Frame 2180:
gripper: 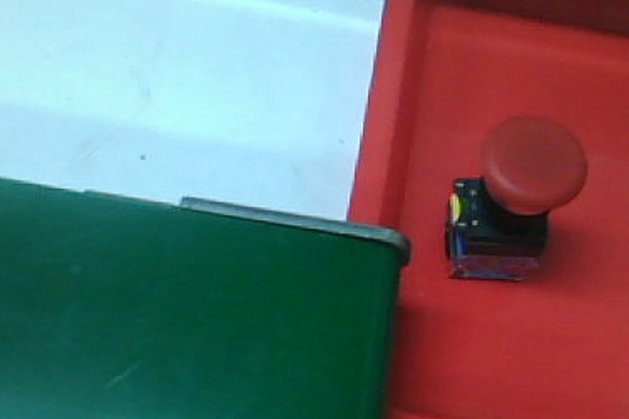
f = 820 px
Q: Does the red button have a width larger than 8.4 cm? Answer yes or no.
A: no
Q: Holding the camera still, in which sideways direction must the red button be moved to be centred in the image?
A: left
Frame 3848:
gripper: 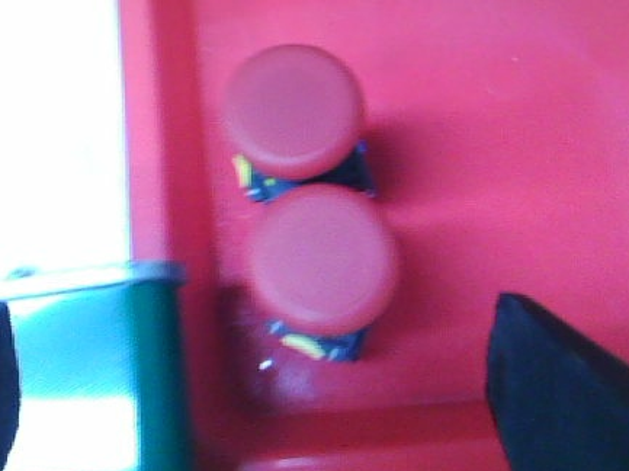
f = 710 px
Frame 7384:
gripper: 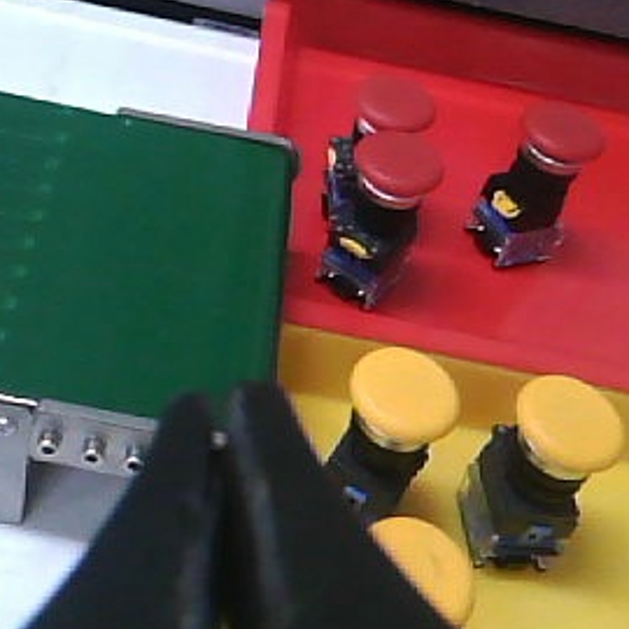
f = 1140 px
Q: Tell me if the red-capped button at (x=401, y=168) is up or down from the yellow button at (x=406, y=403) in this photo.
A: up
